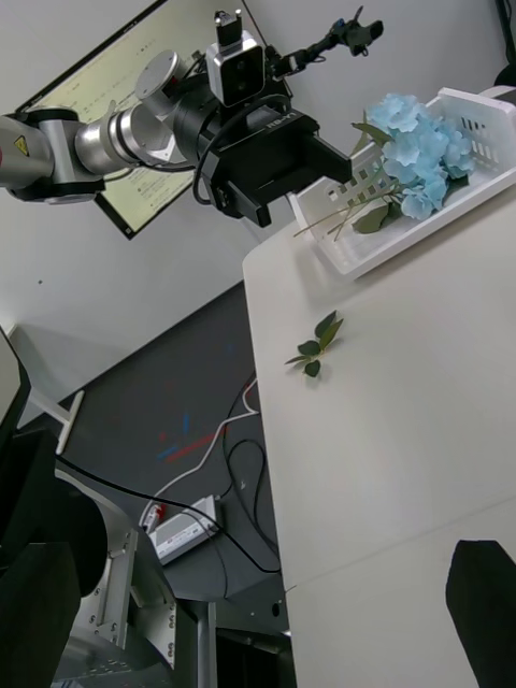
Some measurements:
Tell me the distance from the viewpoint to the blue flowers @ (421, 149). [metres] 0.723
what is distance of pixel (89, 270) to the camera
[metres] 2.748
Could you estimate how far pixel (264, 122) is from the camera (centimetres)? 38.2
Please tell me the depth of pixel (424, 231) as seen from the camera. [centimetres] 70.9
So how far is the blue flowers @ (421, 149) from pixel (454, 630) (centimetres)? 69.7
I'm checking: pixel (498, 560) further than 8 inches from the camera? No
